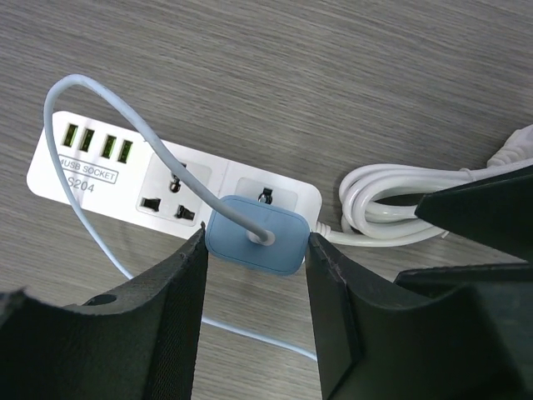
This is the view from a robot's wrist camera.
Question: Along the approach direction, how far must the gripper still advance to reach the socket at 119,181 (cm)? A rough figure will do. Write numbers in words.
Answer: six centimetres

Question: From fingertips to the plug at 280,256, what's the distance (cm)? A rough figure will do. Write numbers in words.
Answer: two centimetres

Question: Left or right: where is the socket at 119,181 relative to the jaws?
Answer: left

